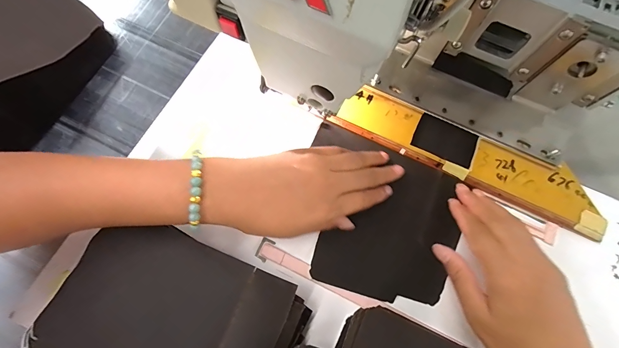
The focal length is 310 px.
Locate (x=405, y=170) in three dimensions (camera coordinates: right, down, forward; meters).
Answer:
(0.098, -0.003, 0.314)

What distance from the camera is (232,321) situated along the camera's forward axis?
0.24m

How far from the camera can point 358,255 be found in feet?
0.96

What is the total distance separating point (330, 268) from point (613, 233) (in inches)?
11.18

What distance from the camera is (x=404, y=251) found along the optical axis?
29.2 centimetres

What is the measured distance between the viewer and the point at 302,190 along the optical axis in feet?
0.83

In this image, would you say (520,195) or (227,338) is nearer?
(227,338)

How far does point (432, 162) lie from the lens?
318 millimetres

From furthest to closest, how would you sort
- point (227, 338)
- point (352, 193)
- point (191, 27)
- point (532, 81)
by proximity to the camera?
point (191, 27)
point (532, 81)
point (352, 193)
point (227, 338)

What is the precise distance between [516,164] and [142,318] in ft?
1.22

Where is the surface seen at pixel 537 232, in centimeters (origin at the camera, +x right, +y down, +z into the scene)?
(22.4, 5.8, 30.4)

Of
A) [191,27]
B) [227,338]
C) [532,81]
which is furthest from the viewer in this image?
[191,27]

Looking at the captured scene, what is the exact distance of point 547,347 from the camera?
0.21 meters

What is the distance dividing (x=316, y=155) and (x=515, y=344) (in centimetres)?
20.4

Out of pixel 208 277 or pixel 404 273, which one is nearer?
pixel 208 277

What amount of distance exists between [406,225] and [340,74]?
17.0 centimetres

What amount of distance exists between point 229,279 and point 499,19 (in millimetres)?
325

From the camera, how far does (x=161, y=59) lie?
1.134 feet

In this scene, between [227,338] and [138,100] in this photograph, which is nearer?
[227,338]

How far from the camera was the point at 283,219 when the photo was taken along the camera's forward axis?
0.833 feet

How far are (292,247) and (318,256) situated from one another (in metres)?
0.03

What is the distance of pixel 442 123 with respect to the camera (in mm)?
330

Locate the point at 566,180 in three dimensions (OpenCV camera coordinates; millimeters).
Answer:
(260, 6, 312)
